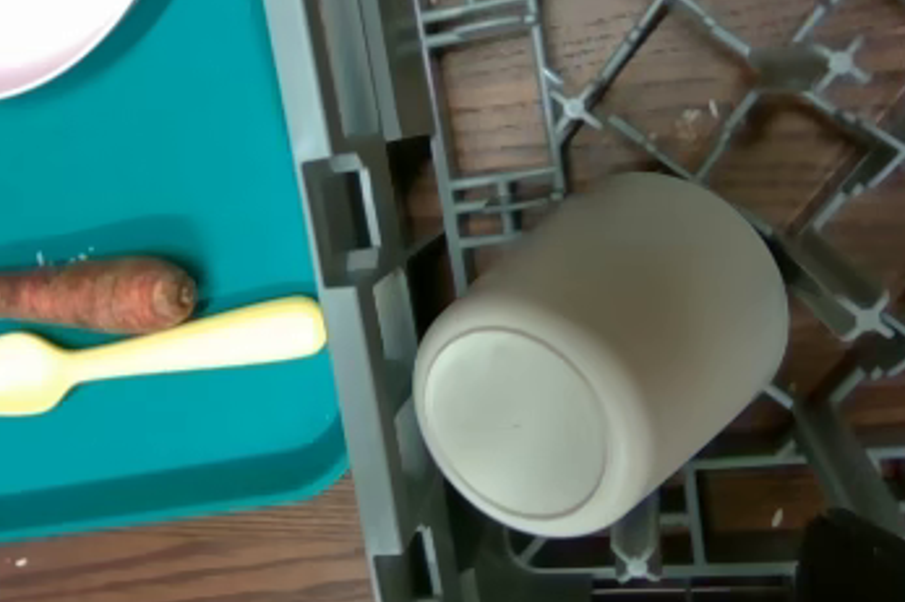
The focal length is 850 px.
The approach-axis offset between the TCP and the orange-brown stick is 18.7 centimeters.
Along the camera's viewing axis, the pale yellow spoon is 32.6 centimeters out.
The Euclidean distance from the gripper fingertips to the white cup seen at (601,350) is 8.1 centimeters.
